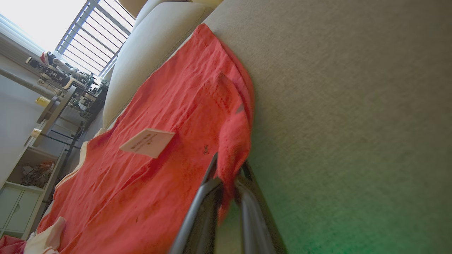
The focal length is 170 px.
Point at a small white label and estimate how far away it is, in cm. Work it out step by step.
Pixel: (148, 142)
Endpoints: (144, 155), (149, 128)
Apparent size = √((149 − 144)² + (155 − 128)²) = 27 px
Actual size ≈ 2.2 cm
Distance from the camera = focal length × actual size ÷ apparent size = 170 × 2.2 ÷ 27 = 13.9 cm
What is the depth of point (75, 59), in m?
2.732
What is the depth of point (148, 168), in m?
0.148
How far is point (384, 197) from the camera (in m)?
0.069
